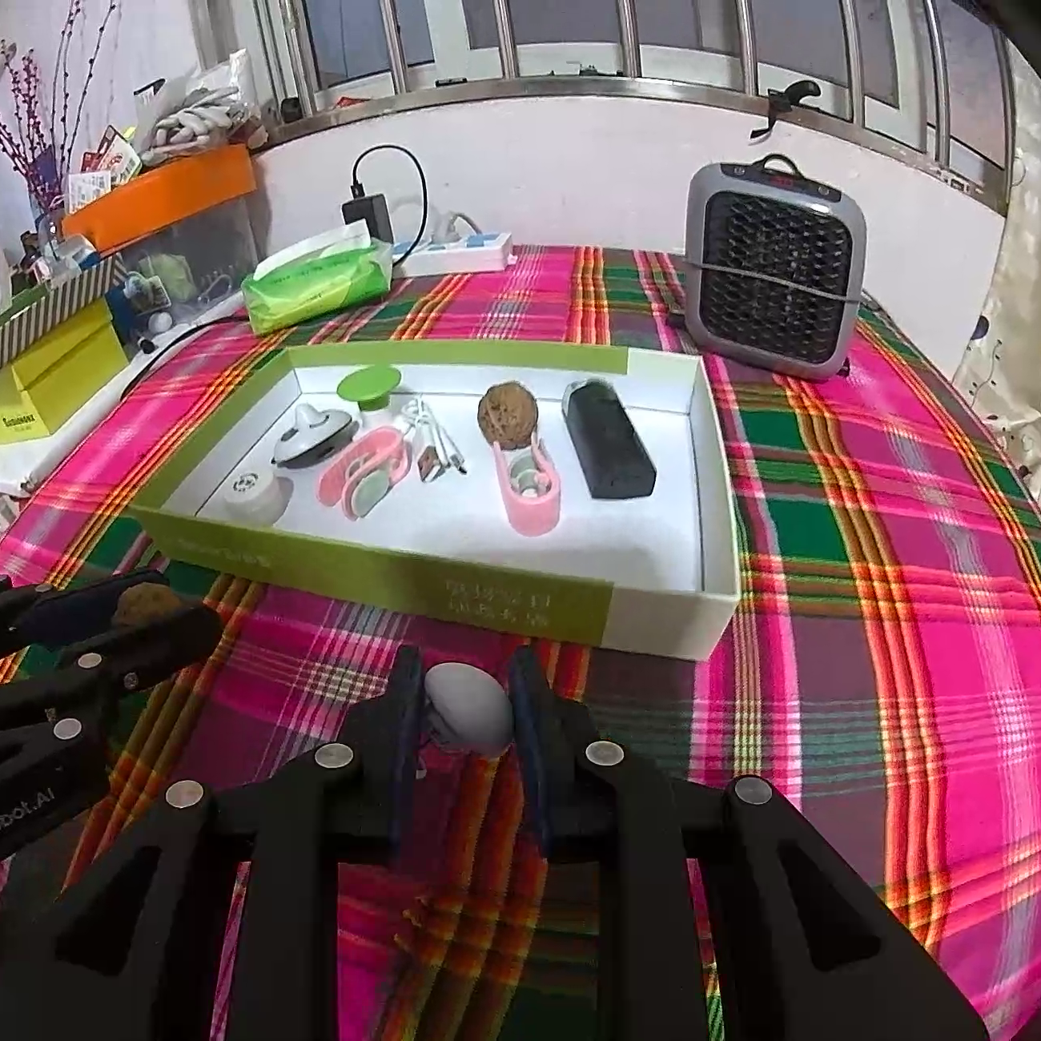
Question: For a 1.6cm opening, is the walnut near 506,410 narrow enough?
[A] Yes [B] No
Answer: [B]

Question: Guess how far the walnut near 506,410 is from the lens.
[A] 12cm [B] 22cm
Answer: [B]

Question: Say how far the green-and-white box near 666,601 is from the grey heater near 773,240.
[A] 52cm [B] 5cm [C] 24cm [D] 11cm
Answer: [C]

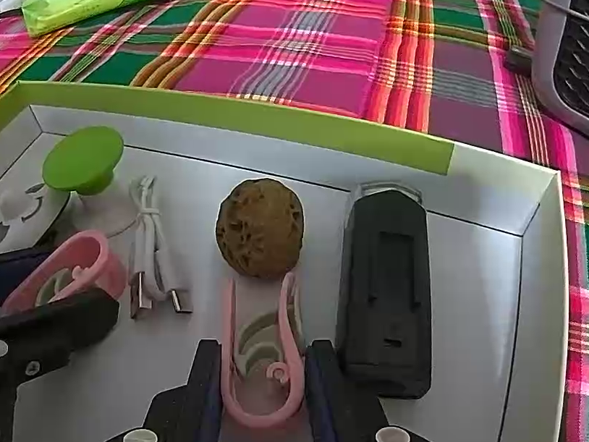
Question: Guess how far the walnut is from the lens.
[A] 13cm [B] 22cm
Answer: [A]

